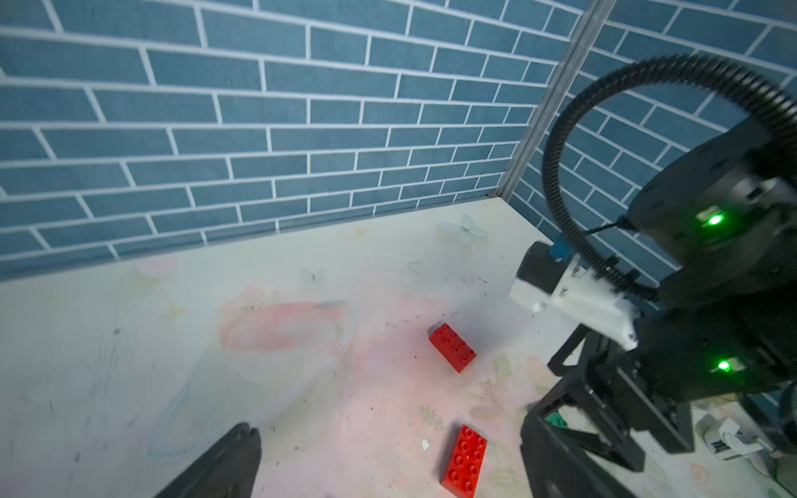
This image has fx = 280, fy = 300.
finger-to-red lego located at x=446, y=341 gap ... 32.3 cm.
